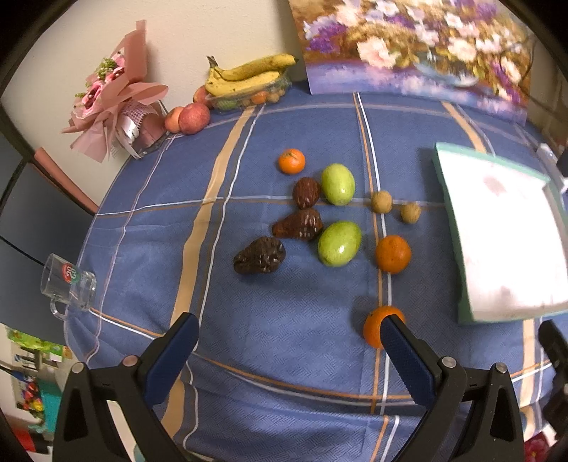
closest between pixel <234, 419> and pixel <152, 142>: pixel <234, 419>
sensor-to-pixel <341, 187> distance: 0.223 m
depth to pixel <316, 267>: 0.221 m
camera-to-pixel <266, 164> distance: 0.302 m
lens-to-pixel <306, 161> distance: 0.286 m
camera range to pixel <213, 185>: 0.311 m
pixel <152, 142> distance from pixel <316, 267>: 0.519 m
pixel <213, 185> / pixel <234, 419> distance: 0.310 m
